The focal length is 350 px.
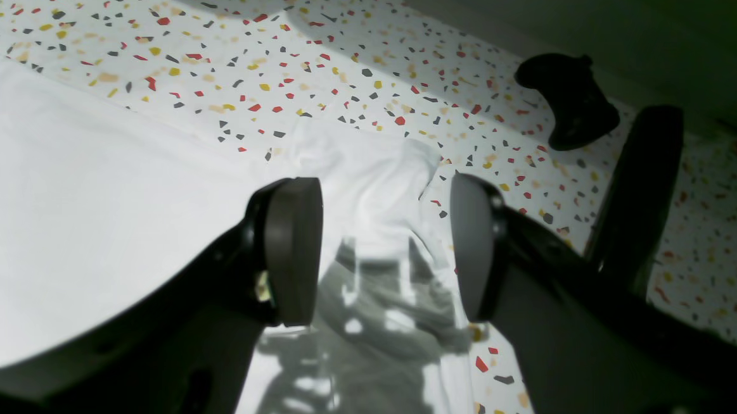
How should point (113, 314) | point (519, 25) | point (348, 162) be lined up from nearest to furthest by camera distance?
point (113, 314)
point (348, 162)
point (519, 25)

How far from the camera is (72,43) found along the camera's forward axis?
15.69 inches

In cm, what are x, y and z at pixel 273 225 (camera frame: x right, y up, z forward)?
(-2.2, -0.4, 8.4)

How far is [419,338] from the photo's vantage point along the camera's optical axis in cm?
31.6

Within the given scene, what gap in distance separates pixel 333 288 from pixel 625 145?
0.456 meters

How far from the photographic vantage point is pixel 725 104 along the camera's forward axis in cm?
51.8

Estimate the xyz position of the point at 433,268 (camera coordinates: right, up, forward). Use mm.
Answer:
(67, -62, 352)

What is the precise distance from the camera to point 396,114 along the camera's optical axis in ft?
1.422

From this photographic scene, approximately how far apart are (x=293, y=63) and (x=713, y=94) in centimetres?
63.7

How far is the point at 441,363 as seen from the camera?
31.1 cm

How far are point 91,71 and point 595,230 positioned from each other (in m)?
0.595

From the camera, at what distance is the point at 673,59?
0.503 metres

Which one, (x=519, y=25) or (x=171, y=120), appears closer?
(x=171, y=120)

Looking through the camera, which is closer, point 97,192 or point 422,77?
point 97,192

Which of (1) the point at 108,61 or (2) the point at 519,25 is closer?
(1) the point at 108,61

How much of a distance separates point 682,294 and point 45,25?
0.795 m

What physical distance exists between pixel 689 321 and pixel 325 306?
15.95 inches

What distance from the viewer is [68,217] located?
1.021 feet

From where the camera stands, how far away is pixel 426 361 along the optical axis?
309mm

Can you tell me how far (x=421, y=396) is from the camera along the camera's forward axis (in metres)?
0.297

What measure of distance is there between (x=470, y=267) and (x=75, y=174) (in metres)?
0.381

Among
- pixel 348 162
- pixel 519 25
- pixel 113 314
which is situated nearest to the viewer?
pixel 113 314

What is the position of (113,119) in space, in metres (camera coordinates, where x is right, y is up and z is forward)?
(-0.259, 0.090, 0.363)
